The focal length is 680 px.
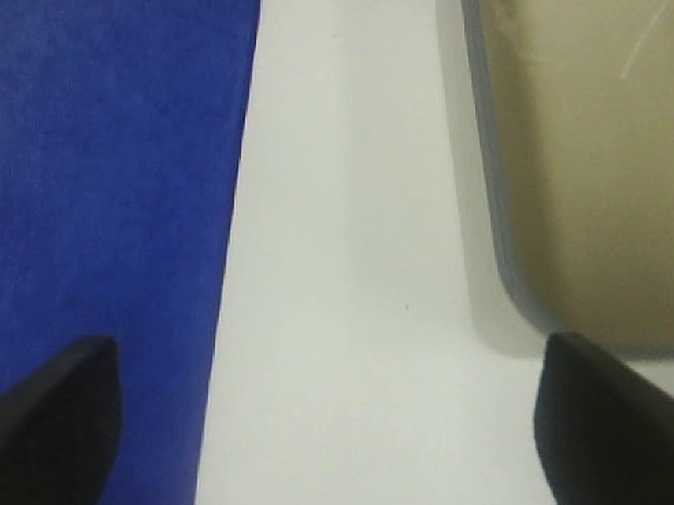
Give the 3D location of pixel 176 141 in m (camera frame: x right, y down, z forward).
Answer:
(-0.128, -0.088, 0.538)

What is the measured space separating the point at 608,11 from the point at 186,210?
1.205ft

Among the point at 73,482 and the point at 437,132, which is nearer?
the point at 73,482

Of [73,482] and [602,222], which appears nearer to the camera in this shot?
[73,482]

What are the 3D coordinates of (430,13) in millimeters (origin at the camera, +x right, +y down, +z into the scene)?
(78, -198, 557)

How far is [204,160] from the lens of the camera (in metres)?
0.534

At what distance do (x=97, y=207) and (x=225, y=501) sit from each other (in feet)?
0.779

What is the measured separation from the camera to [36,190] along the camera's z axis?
1.754 feet

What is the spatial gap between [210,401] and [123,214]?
0.157 meters

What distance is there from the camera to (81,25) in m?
0.564

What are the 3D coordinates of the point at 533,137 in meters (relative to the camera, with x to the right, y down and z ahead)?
(0.150, -0.088, 0.521)

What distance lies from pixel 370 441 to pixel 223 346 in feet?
0.413

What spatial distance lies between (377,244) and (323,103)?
0.408ft

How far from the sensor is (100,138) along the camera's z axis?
54.2cm

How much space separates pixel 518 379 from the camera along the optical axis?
497mm

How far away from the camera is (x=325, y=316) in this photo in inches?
20.26

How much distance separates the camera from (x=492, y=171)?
0.340m

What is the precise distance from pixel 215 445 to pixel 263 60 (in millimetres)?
303

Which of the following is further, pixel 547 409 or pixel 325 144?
pixel 325 144

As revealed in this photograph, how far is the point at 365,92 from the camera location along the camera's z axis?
1.797ft

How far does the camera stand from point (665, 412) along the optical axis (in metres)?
0.091
